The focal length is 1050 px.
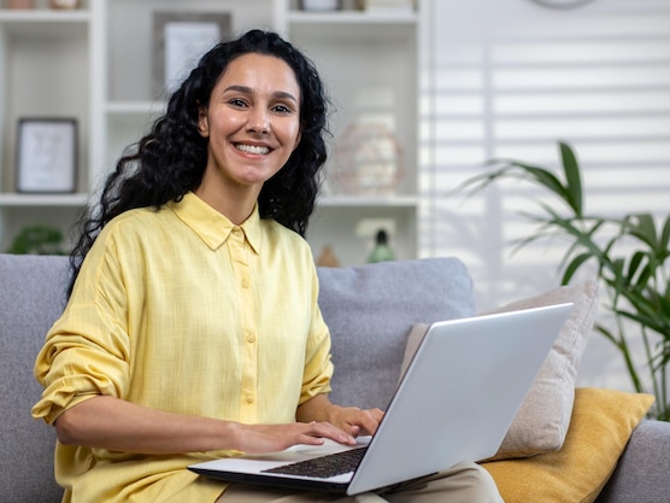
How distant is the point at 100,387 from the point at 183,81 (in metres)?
0.62

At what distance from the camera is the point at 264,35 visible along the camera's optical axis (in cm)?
184

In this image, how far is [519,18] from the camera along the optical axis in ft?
12.3

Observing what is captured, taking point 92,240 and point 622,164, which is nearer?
point 92,240

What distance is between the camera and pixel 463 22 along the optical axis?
3.71 m

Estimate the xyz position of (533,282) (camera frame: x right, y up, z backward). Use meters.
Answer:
(0.70, -0.11, -3.69)

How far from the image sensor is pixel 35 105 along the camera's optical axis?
3.85m

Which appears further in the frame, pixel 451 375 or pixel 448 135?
pixel 448 135

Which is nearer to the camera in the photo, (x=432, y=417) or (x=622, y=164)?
(x=432, y=417)

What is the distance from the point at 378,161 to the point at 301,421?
1.93 m

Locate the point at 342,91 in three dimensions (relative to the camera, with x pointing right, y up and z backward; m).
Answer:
(0.03, 0.60, -3.92)

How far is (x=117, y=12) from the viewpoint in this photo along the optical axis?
3.88 meters

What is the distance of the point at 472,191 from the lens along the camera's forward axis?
3.48 metres

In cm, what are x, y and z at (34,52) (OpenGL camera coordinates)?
(-111, 74, -386)

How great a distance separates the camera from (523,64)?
12.3ft

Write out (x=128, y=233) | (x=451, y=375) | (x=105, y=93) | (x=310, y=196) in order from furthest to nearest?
(x=105, y=93) > (x=310, y=196) > (x=128, y=233) > (x=451, y=375)

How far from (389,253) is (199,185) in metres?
1.85

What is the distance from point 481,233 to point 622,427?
70.8 inches

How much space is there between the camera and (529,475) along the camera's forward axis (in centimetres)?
186

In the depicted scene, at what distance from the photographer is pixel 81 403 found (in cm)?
151

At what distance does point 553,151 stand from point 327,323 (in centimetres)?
184

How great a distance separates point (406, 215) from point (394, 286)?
1.65 m

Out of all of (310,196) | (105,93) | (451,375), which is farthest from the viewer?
(105,93)
